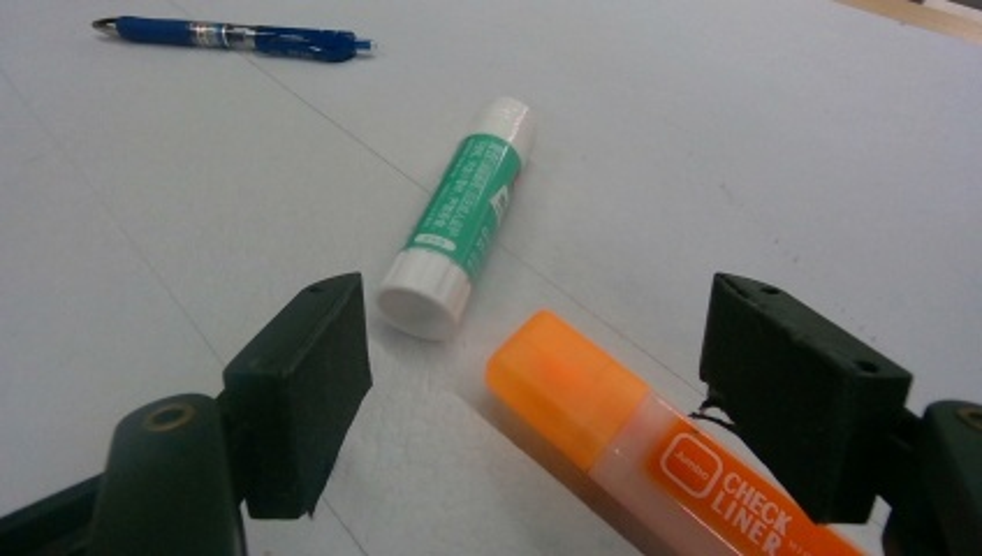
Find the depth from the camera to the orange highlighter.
Around 11.2 centimeters.
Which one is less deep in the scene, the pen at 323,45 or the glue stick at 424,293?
Going with the glue stick.
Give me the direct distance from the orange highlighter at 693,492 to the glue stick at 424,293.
It's about 8.1 centimeters.
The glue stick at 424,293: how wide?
Maybe 2.2 centimeters.
